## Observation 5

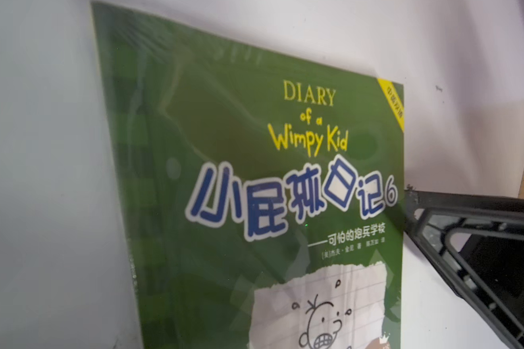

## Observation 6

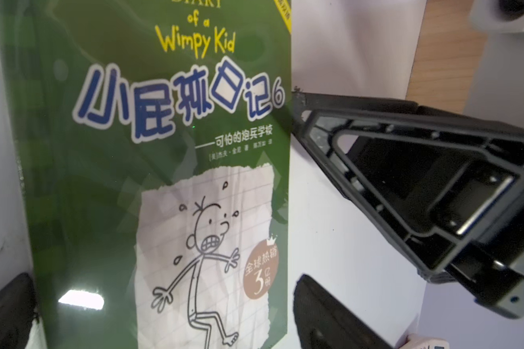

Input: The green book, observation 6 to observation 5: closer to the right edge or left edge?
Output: Right edge
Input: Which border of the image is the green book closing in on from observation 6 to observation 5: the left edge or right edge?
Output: Right edge
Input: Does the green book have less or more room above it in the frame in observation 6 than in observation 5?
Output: Less
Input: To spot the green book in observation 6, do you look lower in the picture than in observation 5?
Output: No
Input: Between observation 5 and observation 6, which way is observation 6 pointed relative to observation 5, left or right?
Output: Right
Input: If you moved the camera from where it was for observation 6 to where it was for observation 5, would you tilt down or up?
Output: Up
